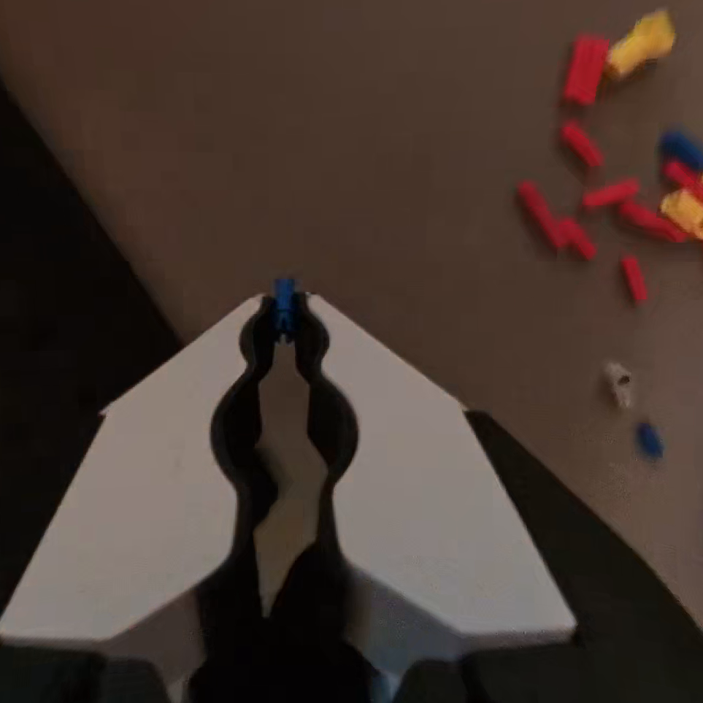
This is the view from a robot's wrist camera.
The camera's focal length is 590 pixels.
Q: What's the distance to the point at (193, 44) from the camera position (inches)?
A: 5.7 inches
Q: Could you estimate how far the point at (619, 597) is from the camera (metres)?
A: 0.071 metres
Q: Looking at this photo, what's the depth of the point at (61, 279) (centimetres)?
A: 14.4 centimetres
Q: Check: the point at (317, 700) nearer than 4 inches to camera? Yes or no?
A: no
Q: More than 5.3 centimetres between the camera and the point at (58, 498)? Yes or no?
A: yes
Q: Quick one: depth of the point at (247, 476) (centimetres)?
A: 18.4 centimetres
